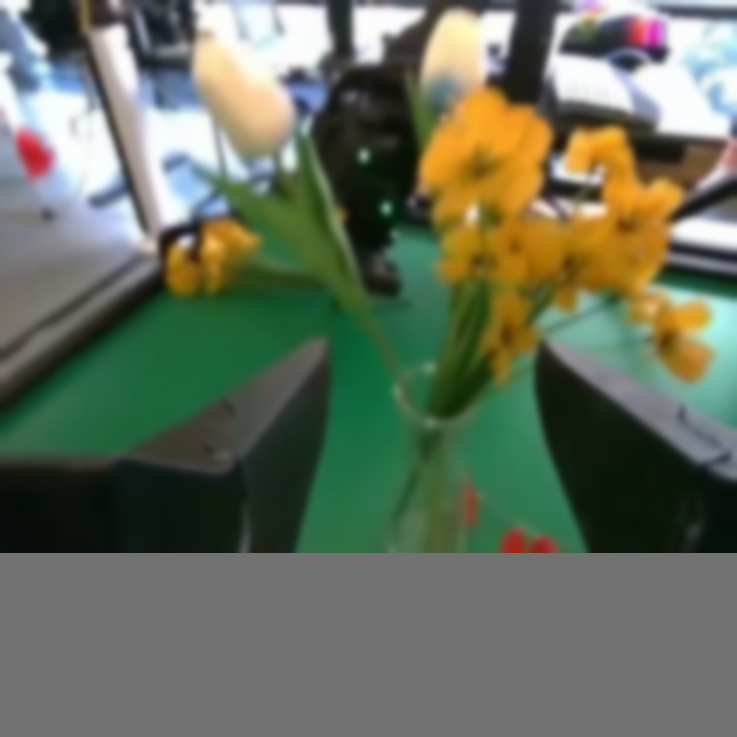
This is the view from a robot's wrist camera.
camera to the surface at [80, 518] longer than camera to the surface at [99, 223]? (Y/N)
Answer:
N.
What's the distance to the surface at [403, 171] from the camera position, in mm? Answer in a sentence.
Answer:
From where the picture was taken, the surface at [403, 171] is about 430 mm away.
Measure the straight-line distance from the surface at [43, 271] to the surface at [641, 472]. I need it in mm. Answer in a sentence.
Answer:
The distance from the surface at [43, 271] to the surface at [641, 472] is 2743 mm.
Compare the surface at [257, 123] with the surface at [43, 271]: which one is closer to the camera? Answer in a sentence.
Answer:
Of the two, the surface at [257, 123] and the surface at [43, 271], the one nearest the camera is the surface at [257, 123].
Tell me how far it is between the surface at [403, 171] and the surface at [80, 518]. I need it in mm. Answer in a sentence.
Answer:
The actual distance between the surface at [403, 171] and the surface at [80, 518] is close to 412 mm.
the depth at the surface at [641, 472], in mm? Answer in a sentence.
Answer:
The picture puts the surface at [641, 472] at a depth of 66 mm.
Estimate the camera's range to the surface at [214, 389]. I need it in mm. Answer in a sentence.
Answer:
The z-distance from the camera to the surface at [214, 389] is 474 mm.
